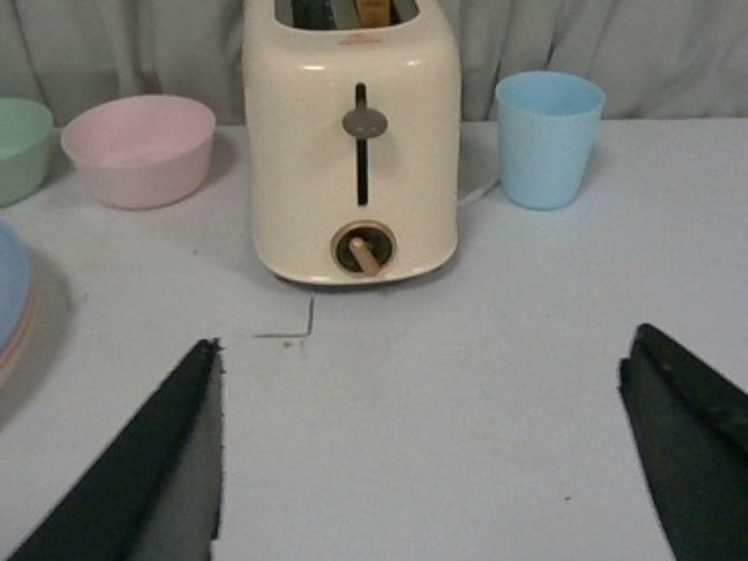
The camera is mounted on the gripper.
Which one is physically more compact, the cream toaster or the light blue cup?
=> The light blue cup
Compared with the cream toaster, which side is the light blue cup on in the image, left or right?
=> Right
